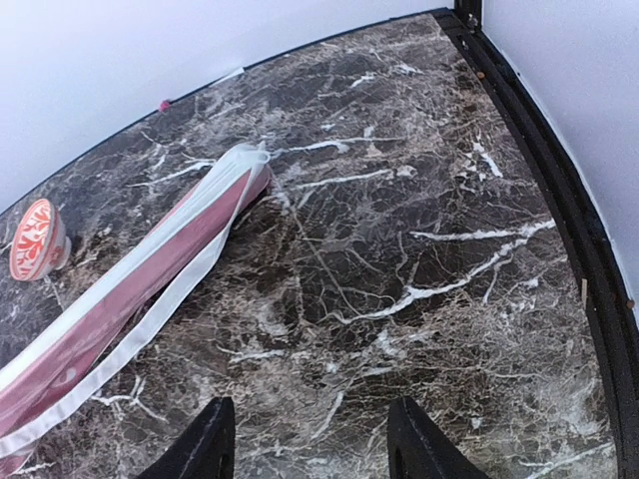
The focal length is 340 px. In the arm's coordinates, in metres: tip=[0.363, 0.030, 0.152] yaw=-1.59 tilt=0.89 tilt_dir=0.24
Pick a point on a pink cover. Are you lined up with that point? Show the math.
Pink cover: at (58, 369)
Where the gripper would land if it went straight down: (374, 391)
Offset right in the picture: about -0.219 m
Offset up in the picture: about 0.000 m
Picture right, in the arm's axes = (cos(yaw), sin(yaw)) = (cos(-1.59), sin(-1.59)) = (-0.019, -1.000)
Picture up, in the arm's axes = (-sin(yaw), cos(yaw)) = (1.000, -0.019)
Move = offset right * picture right + offset up * picture up = -0.219 * (-0.019, -1.000) + 0.000 * (1.000, -0.019) = (0.004, 0.219) m
Target = tip + move = (0.363, 0.030) + (0.004, 0.219) = (0.367, 0.249) m
Distance to move = sqrt(0.004^2 + 0.219^2) = 0.219 m
Lined up (within 0.02 m)? 0.219 >= 0.02, so no
